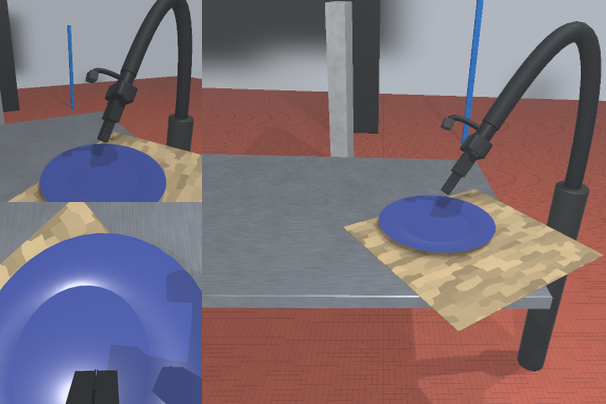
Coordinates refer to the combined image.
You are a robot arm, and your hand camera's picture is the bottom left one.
* **the plate at pixel 101,327 depth value:** 21.5 centimeters
* **viewer distance to the point at 16,336:** 25.9 centimeters
* **farther from lens, the point at 135,376 or the point at 108,213:** the point at 108,213
* **the point at 119,397 depth:** 18.6 centimeters
